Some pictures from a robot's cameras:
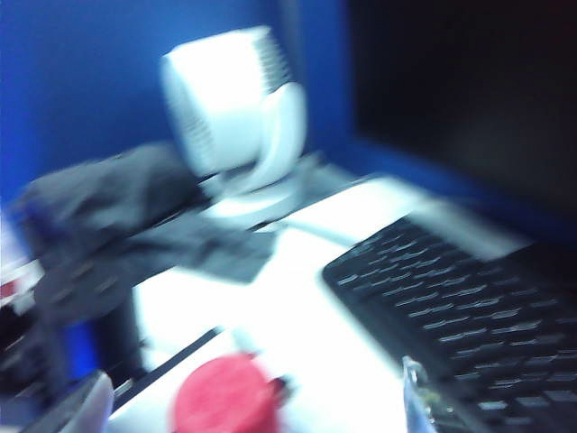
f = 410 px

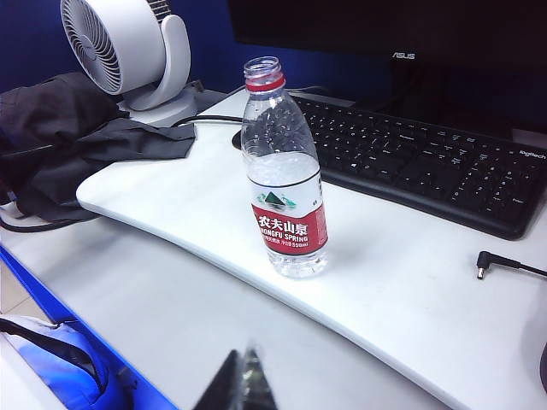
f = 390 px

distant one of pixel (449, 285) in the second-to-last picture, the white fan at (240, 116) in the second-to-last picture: white fan at (240, 116) in the second-to-last picture
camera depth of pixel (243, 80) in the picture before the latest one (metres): 0.591
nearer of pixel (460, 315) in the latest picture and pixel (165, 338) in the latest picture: pixel (460, 315) in the latest picture
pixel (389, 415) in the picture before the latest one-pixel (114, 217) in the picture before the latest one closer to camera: pixel (389, 415) in the picture before the latest one
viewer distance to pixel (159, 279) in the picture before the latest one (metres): 0.544
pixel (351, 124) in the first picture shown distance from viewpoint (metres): 0.501
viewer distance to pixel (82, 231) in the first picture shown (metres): 0.528
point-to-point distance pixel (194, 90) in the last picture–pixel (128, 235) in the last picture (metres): 0.571
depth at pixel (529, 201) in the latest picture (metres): 0.436
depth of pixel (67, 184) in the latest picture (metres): 0.646
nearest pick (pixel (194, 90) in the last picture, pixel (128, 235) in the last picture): pixel (128, 235) in the last picture
